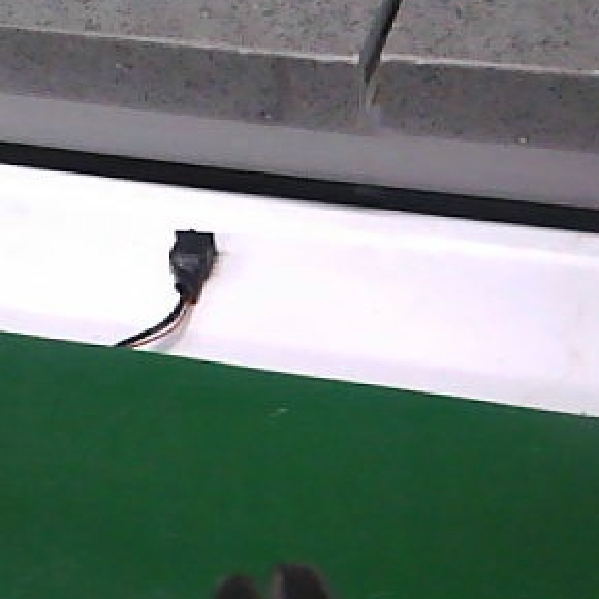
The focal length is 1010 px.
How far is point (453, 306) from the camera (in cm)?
48.9
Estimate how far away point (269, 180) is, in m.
0.555
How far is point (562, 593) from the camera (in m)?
0.314
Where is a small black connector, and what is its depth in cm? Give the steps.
Pixel: (193, 255)
Edges: (180, 297), (200, 232)
Size in pixels = √((200 − 180)² + (297 − 232)²) = 68 px
Real size ≈ 3.5 cm
Depth = focal length × real size / size in pixels = 1010 × 3.5 / 68 = 52.0 cm
